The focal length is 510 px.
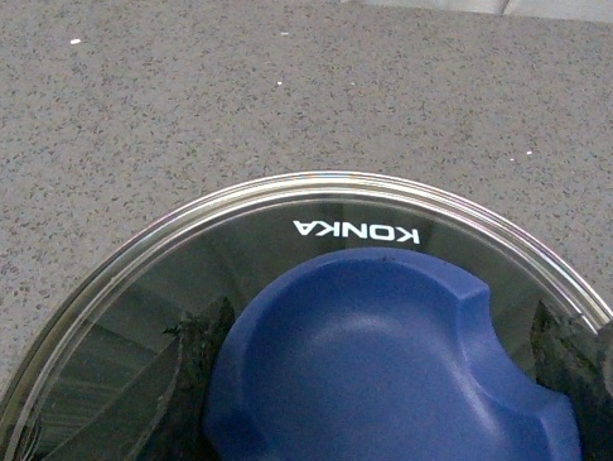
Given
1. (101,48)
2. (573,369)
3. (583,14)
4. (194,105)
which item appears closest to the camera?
(573,369)

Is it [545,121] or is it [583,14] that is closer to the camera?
[545,121]

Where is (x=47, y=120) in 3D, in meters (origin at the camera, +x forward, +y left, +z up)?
(0.294, 0.148, 0.063)

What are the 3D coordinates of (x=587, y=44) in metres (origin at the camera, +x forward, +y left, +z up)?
(0.354, -0.205, 0.135)

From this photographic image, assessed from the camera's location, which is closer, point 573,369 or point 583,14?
point 573,369

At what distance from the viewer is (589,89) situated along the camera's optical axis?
0.33 m

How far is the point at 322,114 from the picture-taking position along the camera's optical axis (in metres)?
0.30

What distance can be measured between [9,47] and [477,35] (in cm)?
31.5

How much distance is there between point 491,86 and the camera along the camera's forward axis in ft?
1.07

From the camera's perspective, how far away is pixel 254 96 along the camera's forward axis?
1.018 feet

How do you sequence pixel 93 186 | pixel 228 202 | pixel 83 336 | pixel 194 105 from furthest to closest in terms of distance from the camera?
pixel 194 105
pixel 93 186
pixel 228 202
pixel 83 336

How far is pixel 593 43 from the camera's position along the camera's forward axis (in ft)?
1.16

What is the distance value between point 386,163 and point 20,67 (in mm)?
234

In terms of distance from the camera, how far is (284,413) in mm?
82

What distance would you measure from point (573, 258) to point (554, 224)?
0.071 ft

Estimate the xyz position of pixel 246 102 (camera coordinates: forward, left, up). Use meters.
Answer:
(0.307, 0.036, 0.077)

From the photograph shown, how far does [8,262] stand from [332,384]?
0.21 m

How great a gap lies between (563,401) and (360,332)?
3.5cm

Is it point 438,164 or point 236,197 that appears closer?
point 236,197

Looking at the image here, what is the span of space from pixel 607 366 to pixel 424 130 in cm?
23.9

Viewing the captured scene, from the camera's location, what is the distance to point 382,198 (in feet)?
0.51

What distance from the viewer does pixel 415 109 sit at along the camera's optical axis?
0.31 m

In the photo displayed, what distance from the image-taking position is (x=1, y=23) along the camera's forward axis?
13.44 inches
